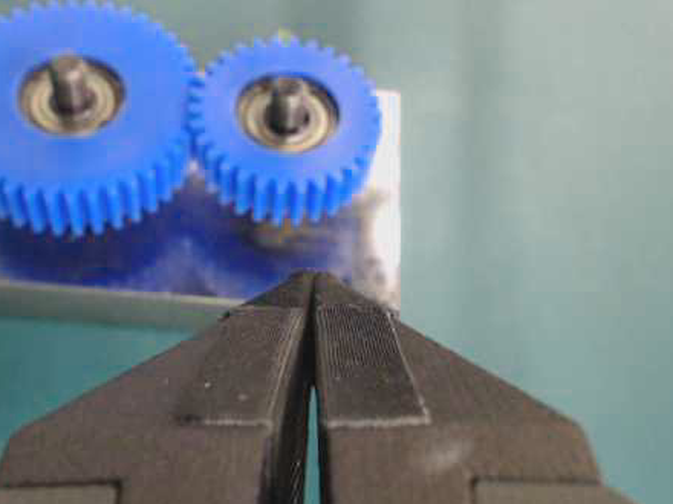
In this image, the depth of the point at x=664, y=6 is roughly 0.45m.
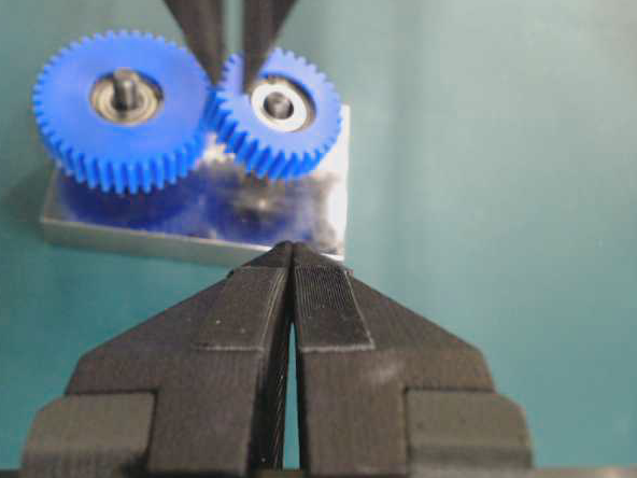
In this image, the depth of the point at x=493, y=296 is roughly 0.36m.
